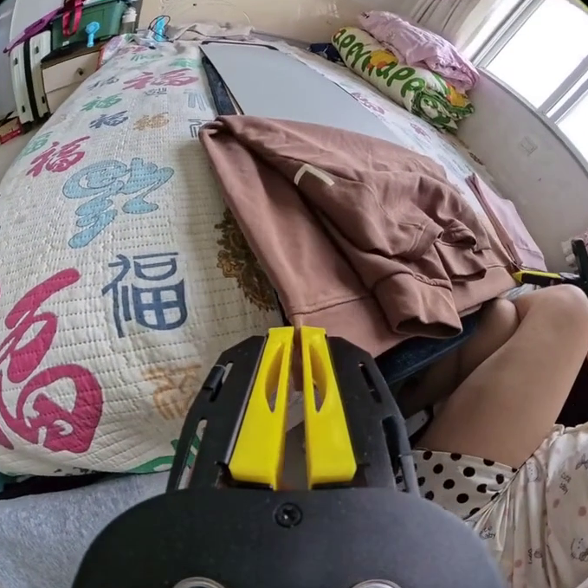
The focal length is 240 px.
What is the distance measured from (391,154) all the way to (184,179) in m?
0.444

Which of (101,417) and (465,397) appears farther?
(465,397)

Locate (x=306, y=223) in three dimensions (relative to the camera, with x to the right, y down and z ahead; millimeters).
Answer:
(15, -91, 310)

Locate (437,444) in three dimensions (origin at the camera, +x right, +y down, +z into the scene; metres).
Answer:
(0.248, 0.249, 0.318)

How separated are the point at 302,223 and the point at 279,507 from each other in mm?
301

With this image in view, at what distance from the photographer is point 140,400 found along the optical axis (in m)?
0.193

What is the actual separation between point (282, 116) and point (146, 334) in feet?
1.739

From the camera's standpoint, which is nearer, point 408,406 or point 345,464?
point 345,464

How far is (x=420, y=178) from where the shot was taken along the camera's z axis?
0.405m

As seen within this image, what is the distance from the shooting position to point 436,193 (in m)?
0.413

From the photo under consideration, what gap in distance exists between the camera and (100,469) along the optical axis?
17.1 centimetres

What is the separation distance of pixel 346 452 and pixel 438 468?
0.368 metres

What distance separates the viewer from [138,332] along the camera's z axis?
20.5 centimetres

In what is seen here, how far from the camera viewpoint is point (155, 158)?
13.12 inches

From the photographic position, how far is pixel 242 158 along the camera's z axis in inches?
13.46

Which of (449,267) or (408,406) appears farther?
(408,406)

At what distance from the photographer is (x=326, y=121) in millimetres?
526

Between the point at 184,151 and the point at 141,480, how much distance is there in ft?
1.624

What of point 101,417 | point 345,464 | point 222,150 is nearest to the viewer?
point 345,464

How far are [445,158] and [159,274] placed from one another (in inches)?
46.80

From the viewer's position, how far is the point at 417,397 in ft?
2.175

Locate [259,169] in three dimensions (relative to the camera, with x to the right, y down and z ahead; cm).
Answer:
(-5.1, -18.7, 34.0)

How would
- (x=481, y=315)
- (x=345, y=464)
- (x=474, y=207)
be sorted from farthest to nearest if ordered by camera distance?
1. (x=474, y=207)
2. (x=481, y=315)
3. (x=345, y=464)
